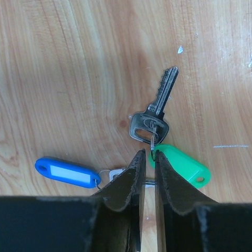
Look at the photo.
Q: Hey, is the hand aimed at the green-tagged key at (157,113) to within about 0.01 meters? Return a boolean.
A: False
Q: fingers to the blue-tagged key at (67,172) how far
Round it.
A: 6 centimeters
